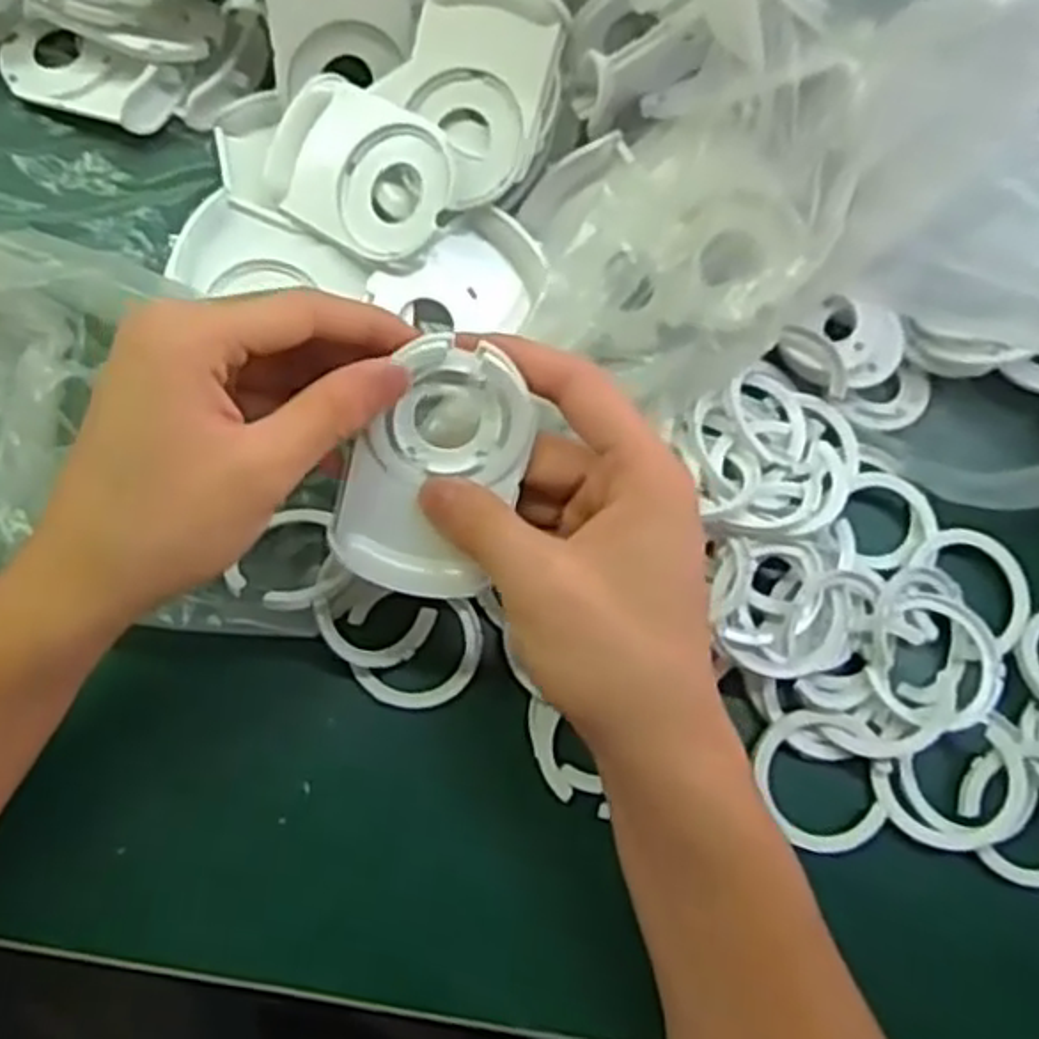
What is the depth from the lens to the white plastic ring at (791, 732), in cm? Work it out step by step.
Edges: (792, 711), (844, 852)
Actual span parallel to the image plane ~ 5.5 cm
Apparent span = sqrt((844 - 792)**2 + (852 - 711)**2) = 150 px
Focal length ~ 1040 px
Distance from the camera = focal length * actual span / apparent span = 1040 * 5.5 / 150 = 38.1 cm
